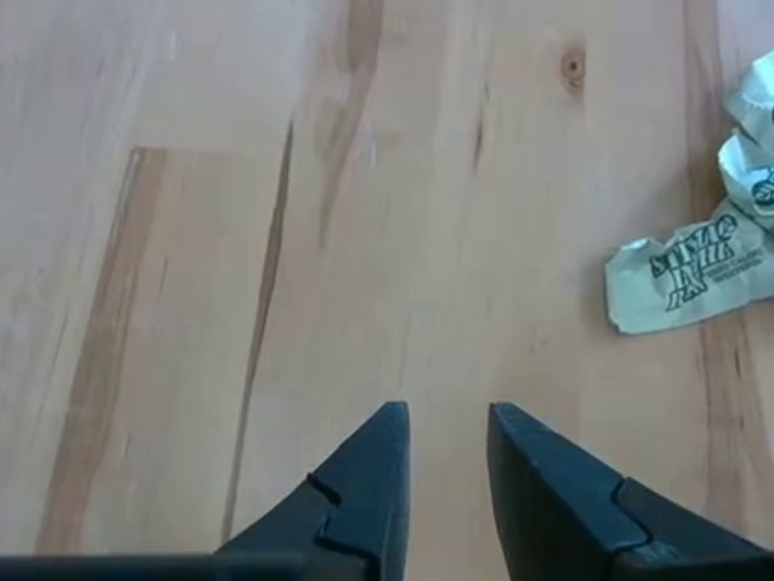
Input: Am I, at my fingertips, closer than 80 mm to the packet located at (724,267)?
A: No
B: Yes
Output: A
